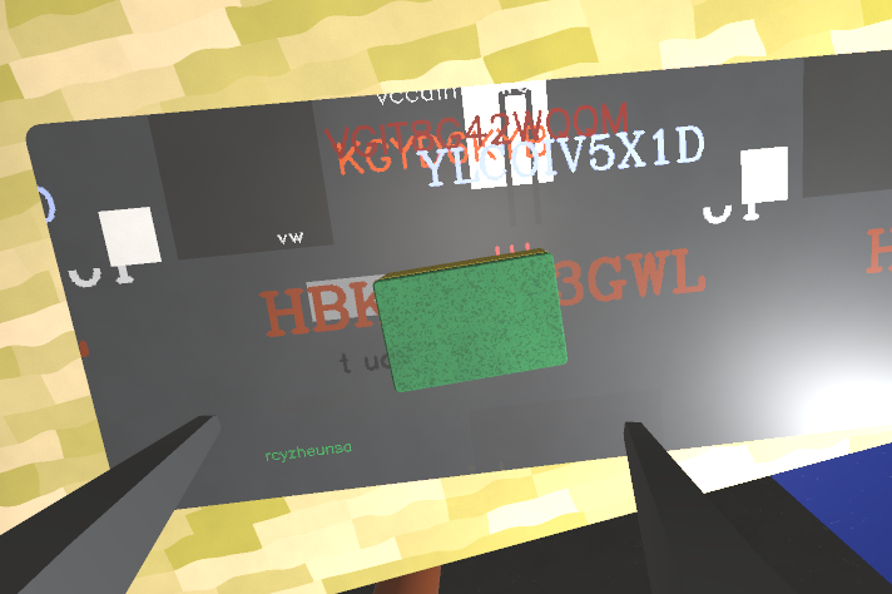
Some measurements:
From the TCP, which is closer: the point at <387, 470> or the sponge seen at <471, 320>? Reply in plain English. The answer is the sponge seen at <471, 320>.
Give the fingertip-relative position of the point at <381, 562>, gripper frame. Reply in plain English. That's 68 mm left, 234 mm down and 123 mm forward.
